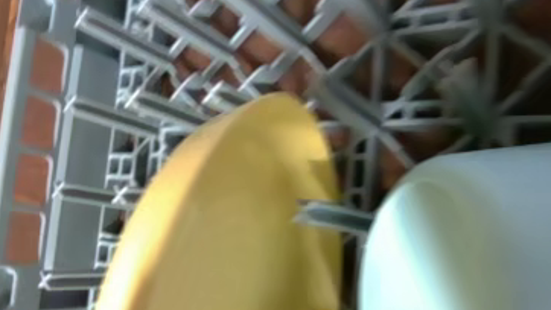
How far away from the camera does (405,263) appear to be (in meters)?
0.179

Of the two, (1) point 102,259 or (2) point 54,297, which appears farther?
(1) point 102,259

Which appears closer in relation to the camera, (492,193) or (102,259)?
(492,193)

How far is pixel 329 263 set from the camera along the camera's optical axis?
0.836ft

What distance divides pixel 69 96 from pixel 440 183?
0.271 meters

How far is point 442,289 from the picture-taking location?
0.157 m

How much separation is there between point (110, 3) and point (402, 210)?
0.957ft

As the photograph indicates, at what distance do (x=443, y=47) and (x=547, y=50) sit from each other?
4.6cm

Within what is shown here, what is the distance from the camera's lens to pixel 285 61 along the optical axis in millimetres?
311

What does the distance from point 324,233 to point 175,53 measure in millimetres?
183

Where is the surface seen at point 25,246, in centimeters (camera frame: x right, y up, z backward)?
(-17.0, -6.2, -31.3)

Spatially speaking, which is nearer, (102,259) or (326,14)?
(326,14)

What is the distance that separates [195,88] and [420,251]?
21.3cm

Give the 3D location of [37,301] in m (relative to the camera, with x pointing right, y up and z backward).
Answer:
(-0.162, -0.100, -0.313)

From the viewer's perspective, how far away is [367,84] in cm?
28.5

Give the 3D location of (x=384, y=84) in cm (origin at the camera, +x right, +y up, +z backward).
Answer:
(5.7, 3.7, -28.0)

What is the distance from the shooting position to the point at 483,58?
0.844 feet

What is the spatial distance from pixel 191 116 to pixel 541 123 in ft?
0.605

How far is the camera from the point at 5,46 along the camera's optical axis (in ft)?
1.605

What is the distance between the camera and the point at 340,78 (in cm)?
29.3

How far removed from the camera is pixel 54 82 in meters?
0.340

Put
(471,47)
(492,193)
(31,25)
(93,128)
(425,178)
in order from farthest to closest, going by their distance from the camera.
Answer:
(93,128)
(31,25)
(471,47)
(425,178)
(492,193)

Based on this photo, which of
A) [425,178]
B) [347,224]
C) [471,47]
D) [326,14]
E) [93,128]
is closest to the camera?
[425,178]
